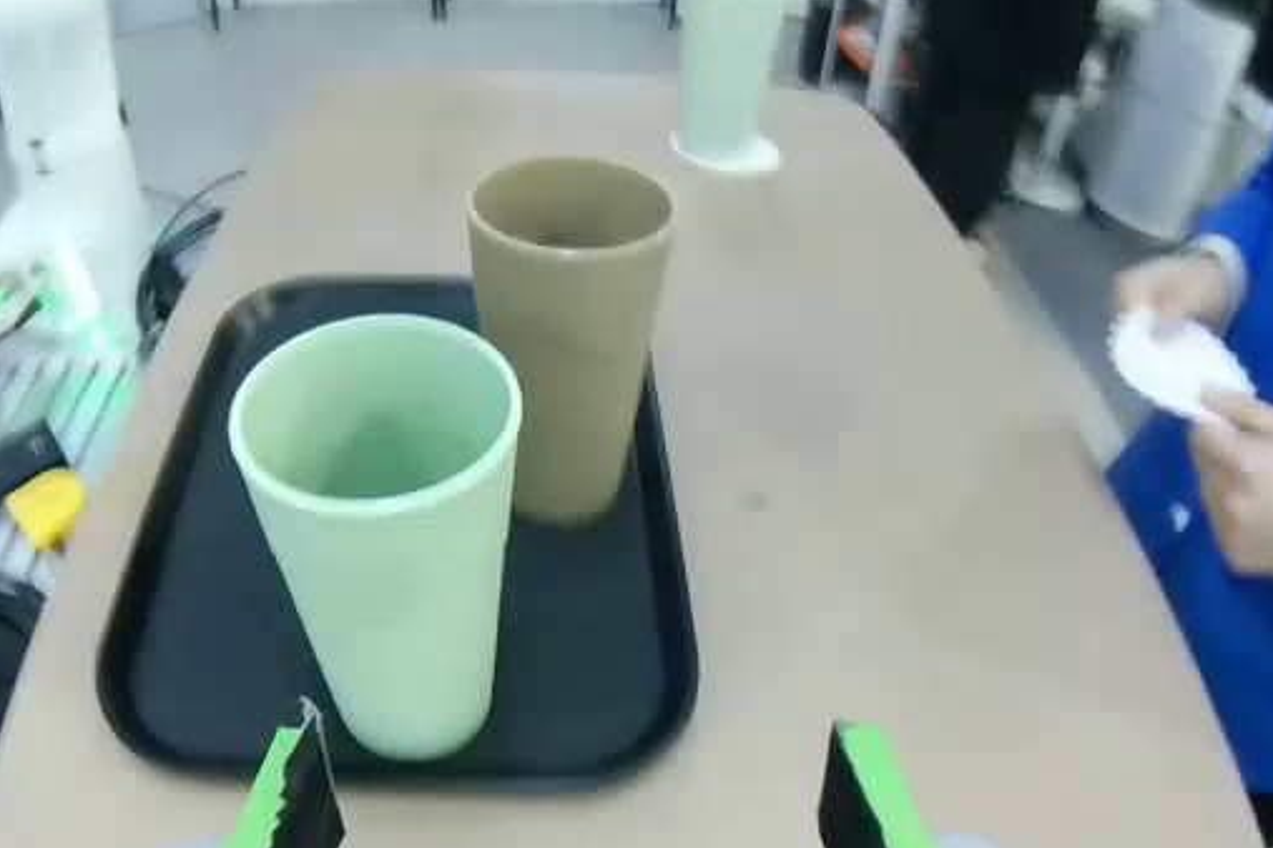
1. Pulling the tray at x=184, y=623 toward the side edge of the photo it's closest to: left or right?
left
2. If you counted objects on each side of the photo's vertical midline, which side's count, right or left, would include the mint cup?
left
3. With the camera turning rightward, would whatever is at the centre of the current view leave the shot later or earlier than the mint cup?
later
